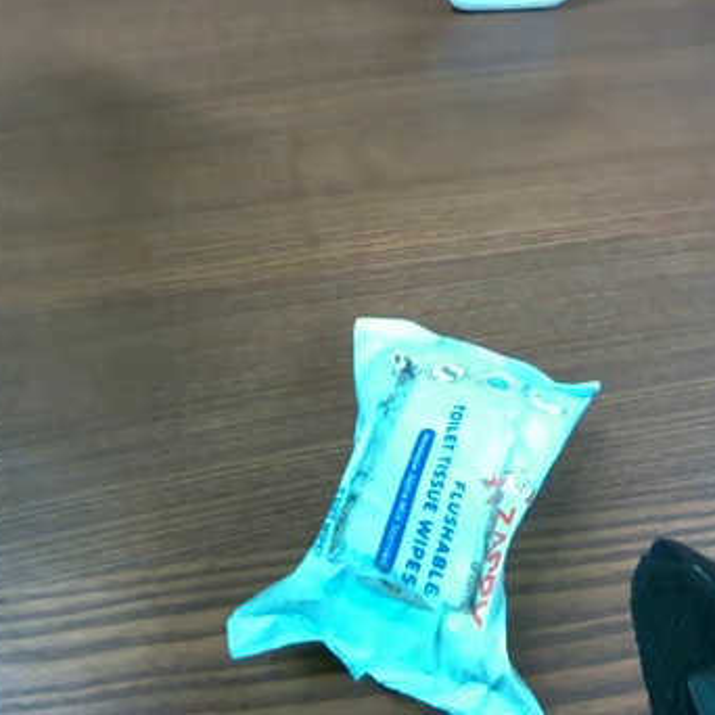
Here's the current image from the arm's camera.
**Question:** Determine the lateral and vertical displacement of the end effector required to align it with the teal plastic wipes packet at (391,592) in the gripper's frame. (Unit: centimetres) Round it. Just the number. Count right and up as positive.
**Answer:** 3, -6

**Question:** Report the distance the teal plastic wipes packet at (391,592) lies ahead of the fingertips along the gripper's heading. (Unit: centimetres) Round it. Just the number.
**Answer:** 6

